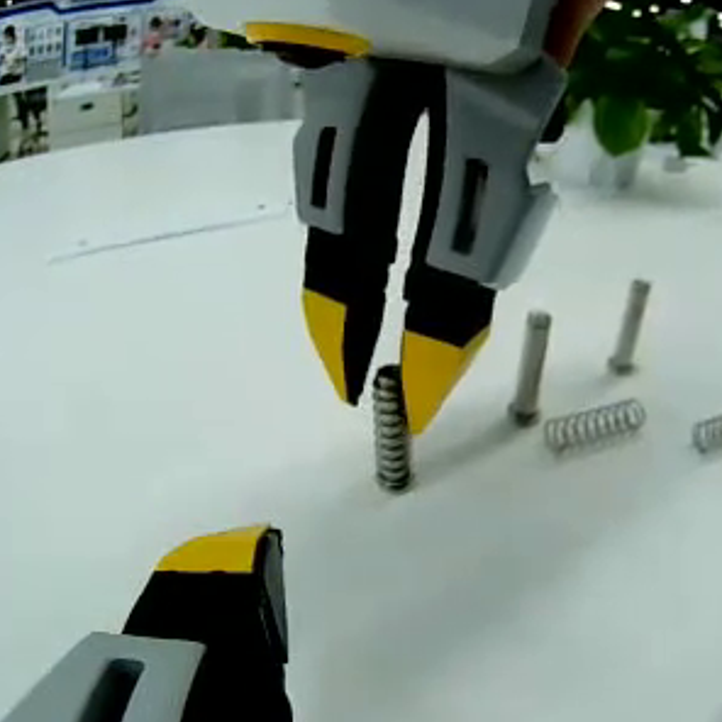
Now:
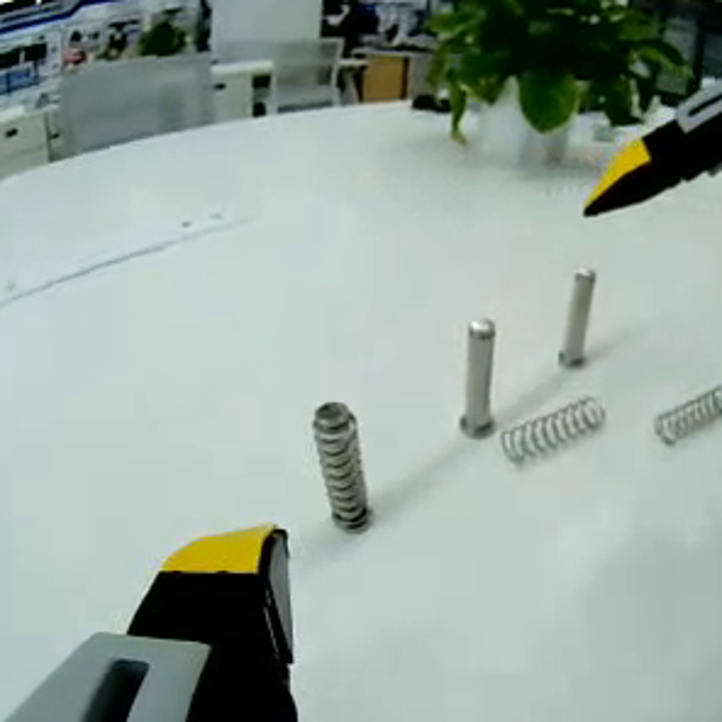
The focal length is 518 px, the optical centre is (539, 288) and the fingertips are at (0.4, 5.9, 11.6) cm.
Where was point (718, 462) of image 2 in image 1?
out of view
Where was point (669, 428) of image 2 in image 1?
[705, 436]
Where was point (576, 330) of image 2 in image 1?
[627, 337]
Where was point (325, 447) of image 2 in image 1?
[381, 405]
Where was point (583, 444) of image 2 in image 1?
[622, 443]
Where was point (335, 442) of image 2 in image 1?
[392, 401]
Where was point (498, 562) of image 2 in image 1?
[529, 536]
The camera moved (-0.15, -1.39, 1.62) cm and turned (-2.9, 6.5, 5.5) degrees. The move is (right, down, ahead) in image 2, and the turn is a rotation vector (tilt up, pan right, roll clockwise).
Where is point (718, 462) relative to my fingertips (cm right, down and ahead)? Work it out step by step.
Match in image 1: out of view, so can't triangulate
Depth by eye ~ 24.2 cm
Right of the camera ~ 9.1 cm
Down from the camera ~ 8.8 cm
Offset = (right, down, depth) - fingertips = (9.1, 8.8, 24.2) - (0.4, 5.9, 11.6) = (8.7, 2.9, 12.6) cm
Between the fingers? no
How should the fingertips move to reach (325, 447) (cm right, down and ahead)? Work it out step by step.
Match in image 1: (381, 405)
Lens distortion: too large to triangulate
Depth by eye ~ 16.2 cm
Right of the camera ~ -7.4 cm
Down from the camera ~ 5.5 cm
Offset = (right, down, depth) - fingertips = (-7.4, 5.5, 16.2) - (0.4, 5.9, 11.6) = (-7.8, -0.4, 4.6) cm
Between the fingers? no
